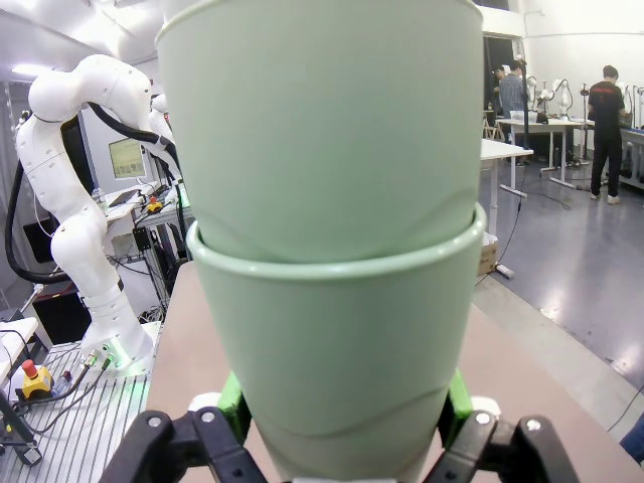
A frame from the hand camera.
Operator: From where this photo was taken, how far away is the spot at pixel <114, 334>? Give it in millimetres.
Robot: Close to 783 millimetres.
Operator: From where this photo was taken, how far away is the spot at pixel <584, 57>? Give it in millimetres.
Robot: Close to 3536 millimetres.
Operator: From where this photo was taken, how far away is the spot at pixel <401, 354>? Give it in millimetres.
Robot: Close to 77 millimetres.
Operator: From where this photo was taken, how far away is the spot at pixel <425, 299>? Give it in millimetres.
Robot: Close to 72 millimetres.
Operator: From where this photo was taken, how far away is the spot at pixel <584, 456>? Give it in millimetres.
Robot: Close to 304 millimetres.
